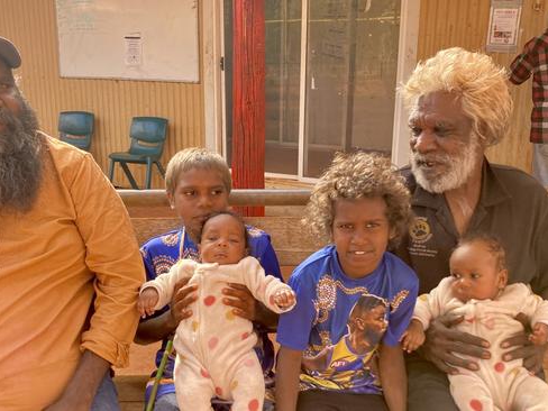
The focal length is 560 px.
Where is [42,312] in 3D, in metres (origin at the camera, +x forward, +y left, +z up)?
(1.97, 0.82, -0.38)

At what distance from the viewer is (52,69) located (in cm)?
839

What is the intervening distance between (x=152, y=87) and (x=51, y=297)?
629 centimetres

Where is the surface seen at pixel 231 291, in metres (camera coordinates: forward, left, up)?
(2.07, 0.16, -0.32)

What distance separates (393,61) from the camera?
706 centimetres

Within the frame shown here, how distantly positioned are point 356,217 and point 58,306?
1.11 m

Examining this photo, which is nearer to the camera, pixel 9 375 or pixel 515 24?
pixel 9 375

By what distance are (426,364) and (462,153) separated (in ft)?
2.82

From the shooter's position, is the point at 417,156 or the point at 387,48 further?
the point at 387,48

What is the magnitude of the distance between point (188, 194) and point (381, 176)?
0.79m

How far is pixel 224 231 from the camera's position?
208 centimetres

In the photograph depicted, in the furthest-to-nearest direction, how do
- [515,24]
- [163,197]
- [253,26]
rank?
[515,24] > [253,26] > [163,197]

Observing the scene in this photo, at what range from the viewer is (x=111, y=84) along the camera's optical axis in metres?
8.13

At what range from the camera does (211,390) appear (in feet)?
6.53

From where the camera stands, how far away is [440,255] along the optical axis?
229 cm

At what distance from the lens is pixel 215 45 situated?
7281 mm

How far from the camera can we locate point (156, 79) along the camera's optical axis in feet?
25.6

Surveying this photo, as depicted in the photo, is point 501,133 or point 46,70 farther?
point 46,70

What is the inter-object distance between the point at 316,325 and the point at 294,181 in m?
5.89

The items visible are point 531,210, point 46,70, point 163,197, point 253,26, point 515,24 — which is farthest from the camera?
point 46,70

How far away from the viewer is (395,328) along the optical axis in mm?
2038

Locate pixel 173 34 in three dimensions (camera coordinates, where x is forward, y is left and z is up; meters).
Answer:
(7.45, 1.34, 2.28)

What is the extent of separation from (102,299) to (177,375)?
39 centimetres
